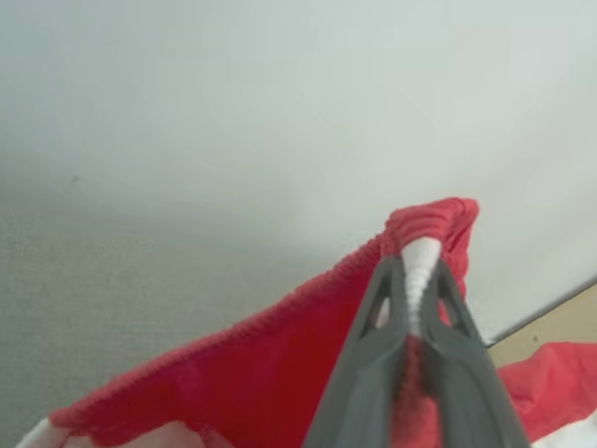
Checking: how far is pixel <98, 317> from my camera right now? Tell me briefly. The camera sees pixel <98, 317> at a depth of 34.2 centimetres.
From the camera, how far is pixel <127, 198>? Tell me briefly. Pixel <127, 198> lies at roughly 58.6 centimetres from the camera.
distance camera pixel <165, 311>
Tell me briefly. Pixel <165, 311> sits 38.5 centimetres from the camera.
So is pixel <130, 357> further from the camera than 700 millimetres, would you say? No.
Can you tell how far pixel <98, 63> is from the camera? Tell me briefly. Pixel <98, 63> is at a depth of 46.4 centimetres.
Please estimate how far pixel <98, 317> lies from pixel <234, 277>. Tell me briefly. Straight-line distance, pixel <98, 317> to pixel <234, 277>: 15.3 centimetres.
